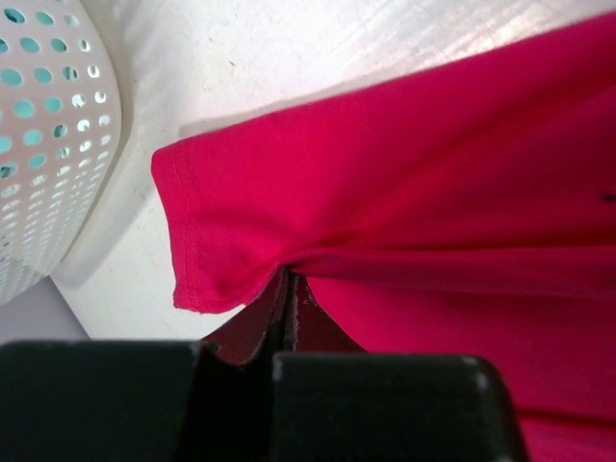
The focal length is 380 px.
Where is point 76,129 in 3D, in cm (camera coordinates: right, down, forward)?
(-10.5, -4.7, 17.0)

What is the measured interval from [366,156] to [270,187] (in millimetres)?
45

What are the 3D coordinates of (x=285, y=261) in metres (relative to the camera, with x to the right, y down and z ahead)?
(-0.008, 0.011, 0.148)

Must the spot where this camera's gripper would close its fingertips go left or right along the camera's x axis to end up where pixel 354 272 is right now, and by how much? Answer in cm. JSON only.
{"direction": "right", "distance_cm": 2.4}

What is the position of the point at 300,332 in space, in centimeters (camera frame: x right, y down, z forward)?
(-0.1, 2.2, 8.5)

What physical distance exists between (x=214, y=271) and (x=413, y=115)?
0.123 metres

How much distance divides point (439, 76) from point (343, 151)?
38 mm

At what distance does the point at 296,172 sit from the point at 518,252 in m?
0.080

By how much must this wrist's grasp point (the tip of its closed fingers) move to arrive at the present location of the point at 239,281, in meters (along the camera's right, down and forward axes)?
(-0.027, 0.006, 0.036)

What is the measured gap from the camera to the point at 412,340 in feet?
0.482

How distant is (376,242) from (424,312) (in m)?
0.032

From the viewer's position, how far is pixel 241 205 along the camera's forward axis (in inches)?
6.53

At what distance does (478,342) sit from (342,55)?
0.110 meters

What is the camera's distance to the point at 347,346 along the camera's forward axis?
0.255 feet

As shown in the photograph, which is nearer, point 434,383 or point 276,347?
point 434,383

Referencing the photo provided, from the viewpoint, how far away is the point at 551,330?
4.67 inches

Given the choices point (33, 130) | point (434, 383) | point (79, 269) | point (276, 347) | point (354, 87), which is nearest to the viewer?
point (434, 383)

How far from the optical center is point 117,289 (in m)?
0.313

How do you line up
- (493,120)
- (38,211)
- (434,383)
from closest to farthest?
1. (434,383)
2. (493,120)
3. (38,211)

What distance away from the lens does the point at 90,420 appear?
0.030 m

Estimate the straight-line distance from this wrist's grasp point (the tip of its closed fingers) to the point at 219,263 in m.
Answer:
0.051

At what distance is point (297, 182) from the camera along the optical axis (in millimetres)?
145

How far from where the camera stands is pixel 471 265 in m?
0.119

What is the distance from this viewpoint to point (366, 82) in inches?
4.82

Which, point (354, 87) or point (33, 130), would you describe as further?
point (33, 130)

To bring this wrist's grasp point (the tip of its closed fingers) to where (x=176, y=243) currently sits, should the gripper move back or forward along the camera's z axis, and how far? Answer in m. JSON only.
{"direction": "forward", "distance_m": 0.050}

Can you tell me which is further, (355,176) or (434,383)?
(355,176)
